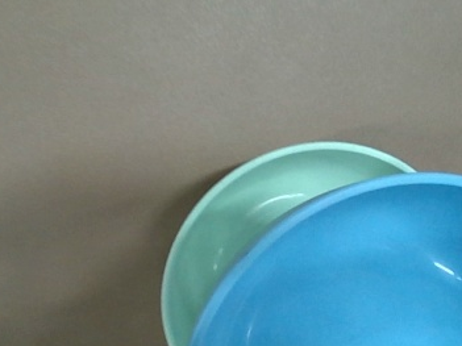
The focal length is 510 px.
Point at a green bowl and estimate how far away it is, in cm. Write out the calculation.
Position in the image: (245, 222)
Edges: (160, 300), (355, 145)
Apparent span = √((355 − 160)² + (300 − 145)²) = 249 px
True span ≈ 10.9 cm
Depth = focal length × true span / apparent span = 510 × 10.9 / 249 = 22.3 cm
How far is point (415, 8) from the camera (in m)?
0.255
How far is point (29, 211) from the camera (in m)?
0.254
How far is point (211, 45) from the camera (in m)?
0.248
